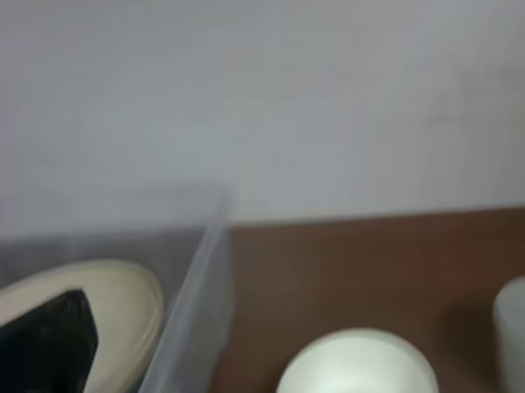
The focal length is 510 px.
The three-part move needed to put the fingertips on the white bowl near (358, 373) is 1.6 cm to the right, 29.4 cm down and 23.2 cm forward.
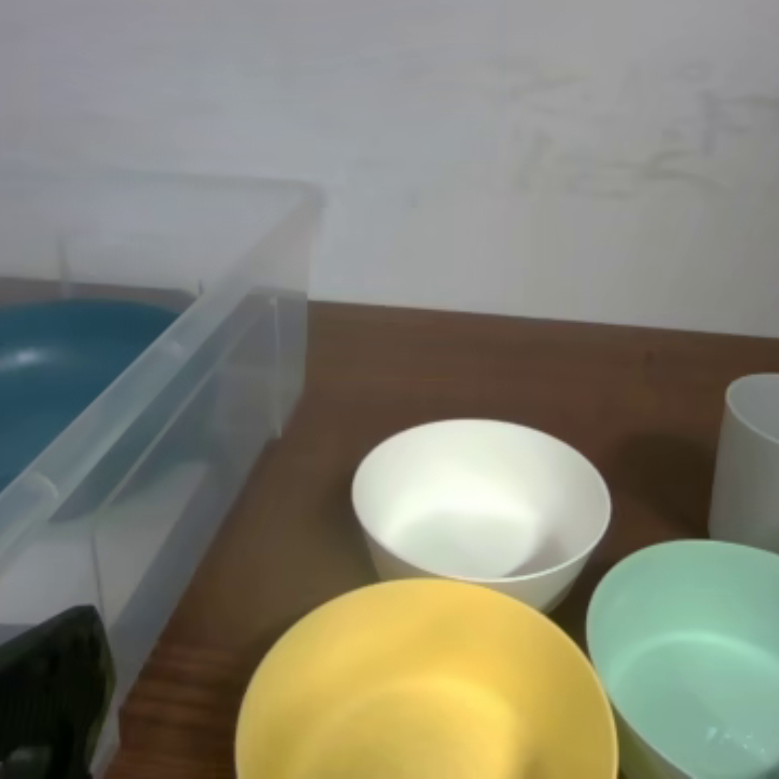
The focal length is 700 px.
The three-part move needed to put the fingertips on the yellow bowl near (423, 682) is 1.1 cm to the left, 15.2 cm down and 13.3 cm forward.
